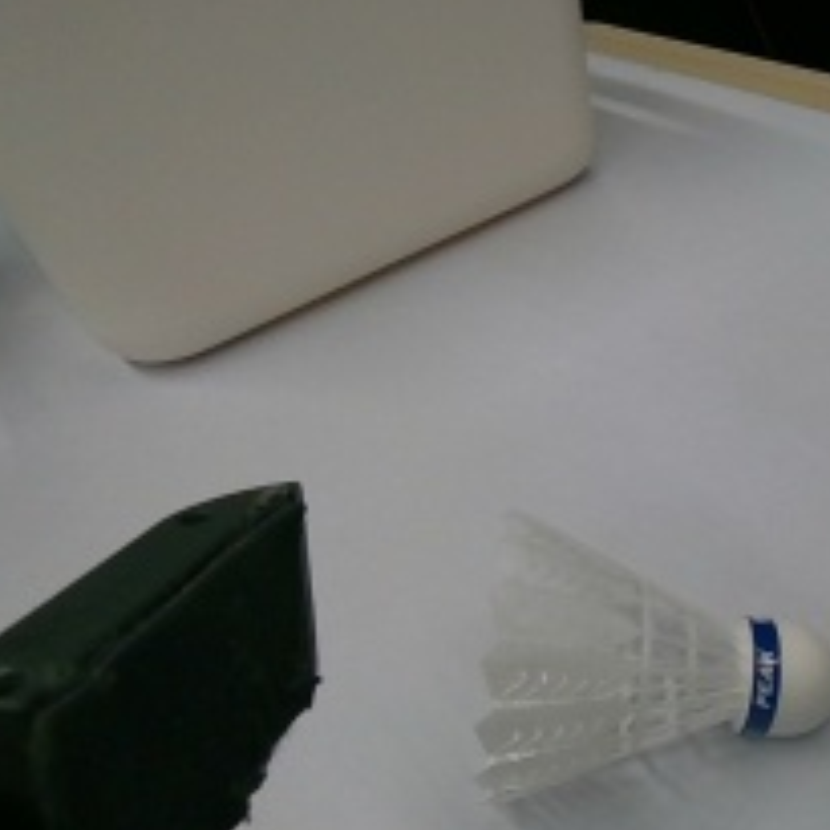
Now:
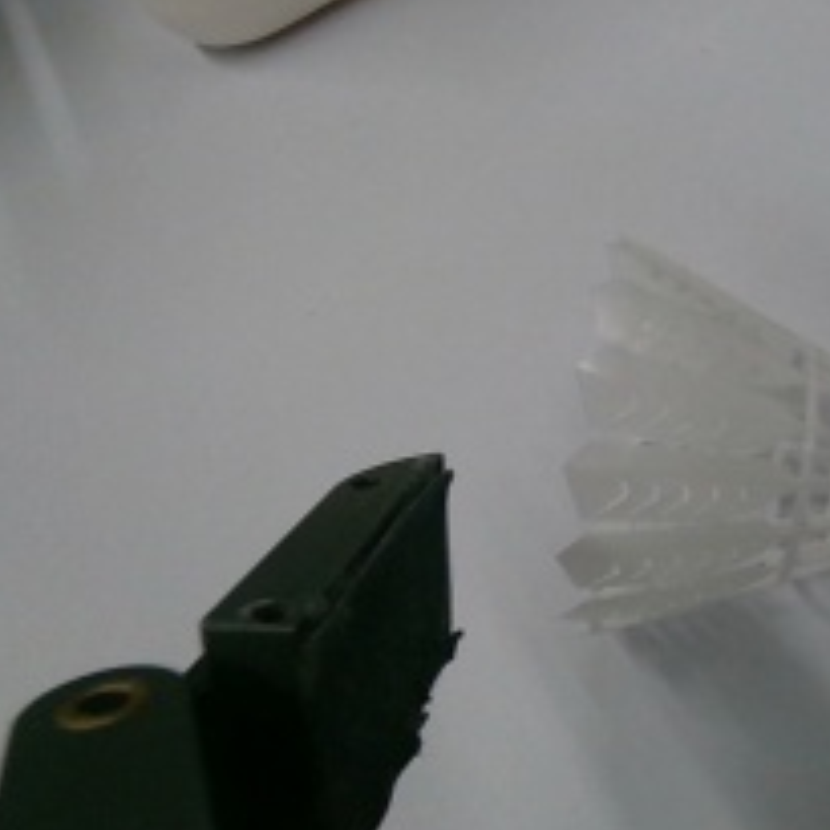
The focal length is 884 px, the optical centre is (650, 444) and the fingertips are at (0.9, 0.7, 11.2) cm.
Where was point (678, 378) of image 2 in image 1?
[557, 600]
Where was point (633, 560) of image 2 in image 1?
[528, 729]
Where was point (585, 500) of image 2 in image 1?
[495, 684]
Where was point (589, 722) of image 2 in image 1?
out of view
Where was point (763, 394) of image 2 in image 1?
[615, 610]
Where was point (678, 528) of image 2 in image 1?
[559, 704]
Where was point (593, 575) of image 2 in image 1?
[499, 742]
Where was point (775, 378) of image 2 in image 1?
[622, 600]
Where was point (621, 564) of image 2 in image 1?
[520, 733]
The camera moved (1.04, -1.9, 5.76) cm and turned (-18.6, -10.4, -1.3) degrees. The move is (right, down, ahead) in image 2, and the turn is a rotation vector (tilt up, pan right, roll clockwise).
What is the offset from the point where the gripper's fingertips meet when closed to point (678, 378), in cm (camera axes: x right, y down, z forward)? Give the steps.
In image 1: (557, 600)
Lens distortion: small
Corrected for the turn = (557, 600) rotated by (18.6, 10.4, 1.3) degrees = (719, 309)
Disparity in y = 309 - 378 = -69 px
Pixels from centre = 309 - 444 = -135 px
Depth = (focal length * move down - pixels from centre * move ahead) / disparity = (884 * (-1.9) - (-135) * 5.76) / (-69) = (-1679.6 - (-777.6)) / (-69) = -902 / (-69) = 13.1 cm
Right of the camera = (x - centre x) * depth / focal length = (678 - 650) * 13.1 / 884 = 0.4 cm
Down from the camera = (y - centre y) * depth / focal length = (378 - 444) * 13.1 / 884 = -1.0 cm
From the fingertips = (right, down, depth) - fingertips = (0.4, -1.0, 13.1) - (0.9, 0.7, 11.2) = (-0.5, -1.7, 1.9) cm
Between the fingers? no
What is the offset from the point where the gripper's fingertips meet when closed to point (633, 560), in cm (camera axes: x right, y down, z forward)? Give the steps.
In image 1: (528, 729)
Lens distortion: small
Corrected for the turn = (528, 729) rotated by (18.6, 10.4, 1.3) degrees = (690, 430)
Disparity in y = 430 - 560 = -130 px
Pixels from centre = 430 - 444 = -14 px
Depth = (focal length * move down - pixels from centre * move ahead) / disparity = (884 * (-1.9) - (-14) * 5.76) / (-130) = (-1679.6 - (-80.64)) / (-130) = -1598.96 / (-130) = 12.3 cm
Right of the camera = (x - centre x) * depth / focal length = (633 - 650) * 12.3 / 884 = -0.2 cm
Down from the camera = (y - centre y) * depth / focal length = (560 - 444) * 12.3 / 884 = 1.6 cm
From the fingertips = (right, down, depth) - fingertips = (-0.2, 1.6, 12.3) - (0.9, 0.7, 11.2) = (-1.1, 0.9, 1.1) cm
Between the fingers? maybe
